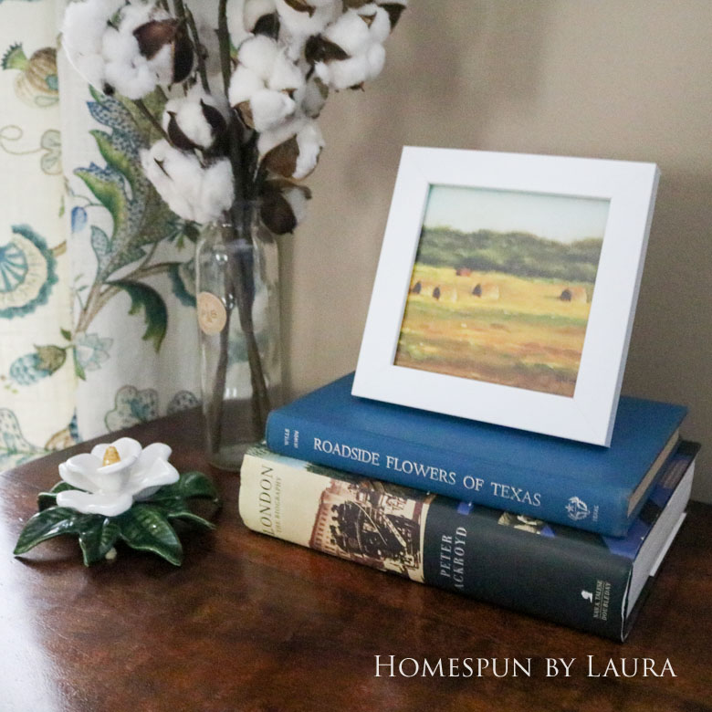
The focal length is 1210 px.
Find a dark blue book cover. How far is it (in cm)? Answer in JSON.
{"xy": [469, 538], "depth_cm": 65.9}
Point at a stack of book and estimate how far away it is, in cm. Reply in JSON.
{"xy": [476, 503], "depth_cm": 67.2}
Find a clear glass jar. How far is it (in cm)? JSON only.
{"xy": [237, 334], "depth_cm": 82.8}
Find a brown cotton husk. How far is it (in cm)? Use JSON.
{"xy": [163, 37], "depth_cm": 71.2}
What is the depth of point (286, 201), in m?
0.807
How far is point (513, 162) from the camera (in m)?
0.729
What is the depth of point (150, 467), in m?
0.761
